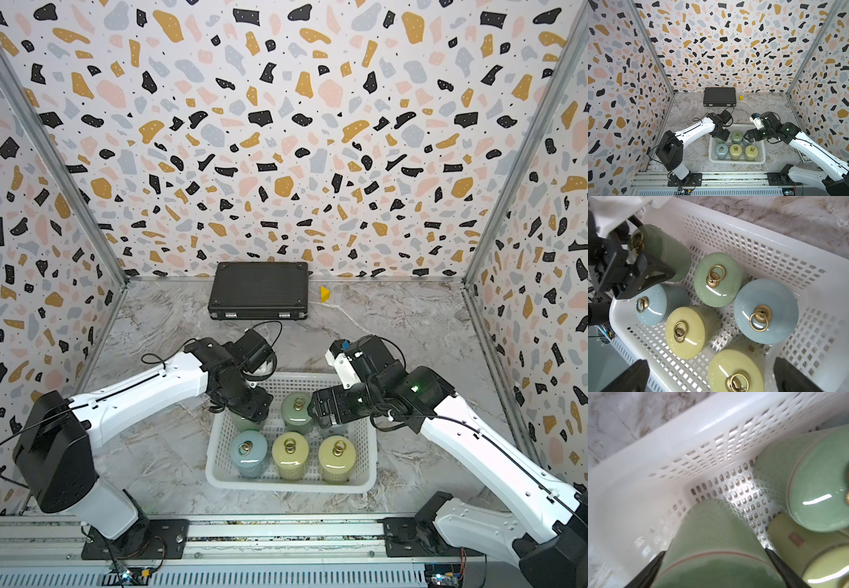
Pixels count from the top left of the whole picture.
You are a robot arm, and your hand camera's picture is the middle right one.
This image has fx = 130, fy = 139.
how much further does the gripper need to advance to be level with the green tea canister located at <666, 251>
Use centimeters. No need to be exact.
About 13 centimeters.
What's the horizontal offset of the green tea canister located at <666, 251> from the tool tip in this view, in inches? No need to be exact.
3 inches to the left.
